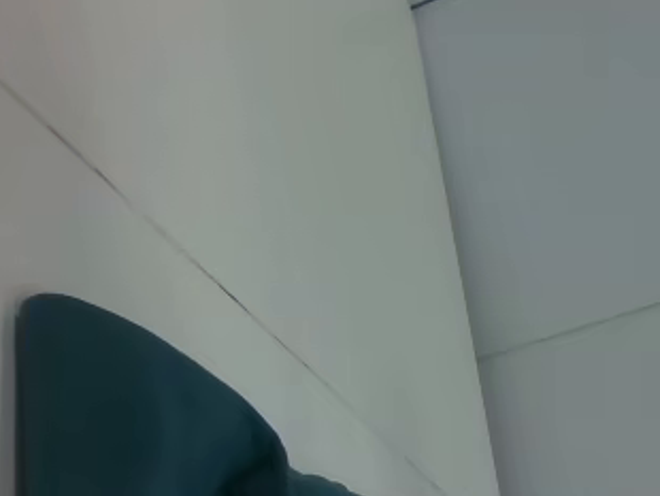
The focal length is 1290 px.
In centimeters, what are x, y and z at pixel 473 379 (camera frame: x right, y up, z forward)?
(11.9, -10.9, 106.3)

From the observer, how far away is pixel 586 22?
3.926ft

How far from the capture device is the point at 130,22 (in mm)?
629

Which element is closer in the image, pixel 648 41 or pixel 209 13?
pixel 209 13

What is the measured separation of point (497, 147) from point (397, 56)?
0.122 metres

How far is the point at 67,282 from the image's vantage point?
0.488 metres

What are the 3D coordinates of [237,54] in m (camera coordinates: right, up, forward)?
(-0.053, 0.111, 0.760)

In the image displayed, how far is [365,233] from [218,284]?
284 millimetres

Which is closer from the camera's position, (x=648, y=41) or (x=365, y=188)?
(x=365, y=188)

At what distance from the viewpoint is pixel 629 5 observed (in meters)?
1.184

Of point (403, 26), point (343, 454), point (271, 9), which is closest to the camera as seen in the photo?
point (343, 454)

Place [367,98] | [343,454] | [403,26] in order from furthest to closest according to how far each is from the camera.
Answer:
[403,26] → [367,98] → [343,454]

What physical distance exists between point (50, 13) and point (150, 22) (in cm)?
10.6

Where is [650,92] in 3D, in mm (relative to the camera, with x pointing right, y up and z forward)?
(280, 136, 1136)

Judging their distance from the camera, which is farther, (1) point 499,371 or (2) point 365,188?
(1) point 499,371

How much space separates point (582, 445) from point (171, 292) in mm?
547

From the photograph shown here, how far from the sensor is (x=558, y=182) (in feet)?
3.735

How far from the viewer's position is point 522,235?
3.712 feet

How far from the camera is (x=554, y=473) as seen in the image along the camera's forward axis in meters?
1.023

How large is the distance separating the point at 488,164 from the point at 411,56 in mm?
137

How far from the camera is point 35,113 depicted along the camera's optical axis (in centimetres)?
51.1

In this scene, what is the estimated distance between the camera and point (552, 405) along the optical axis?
3.444 feet
